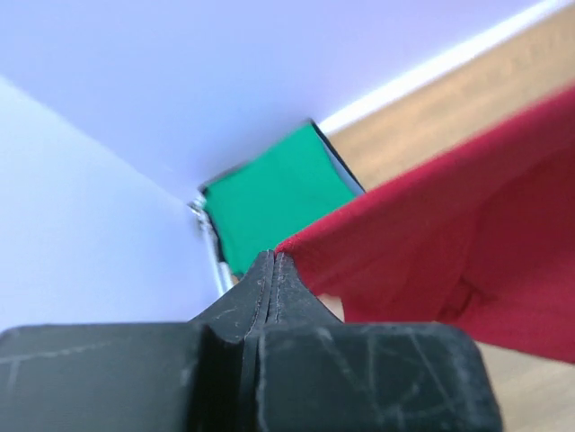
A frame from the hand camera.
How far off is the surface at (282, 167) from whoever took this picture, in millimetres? ~627 millimetres
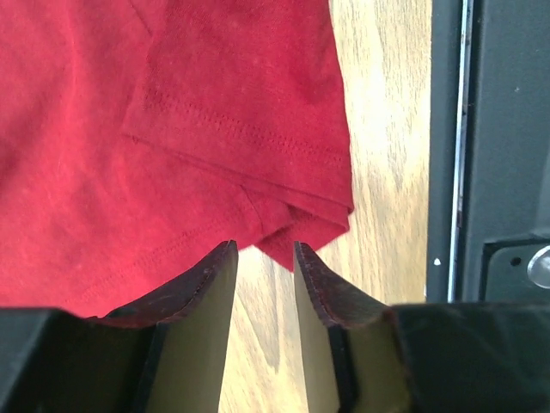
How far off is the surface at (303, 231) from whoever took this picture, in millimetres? ~191 millimetres
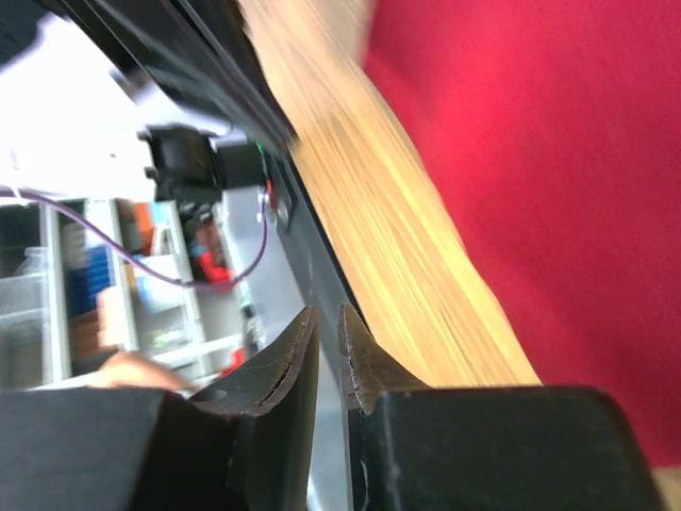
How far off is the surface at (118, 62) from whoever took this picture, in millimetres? ~212 millimetres
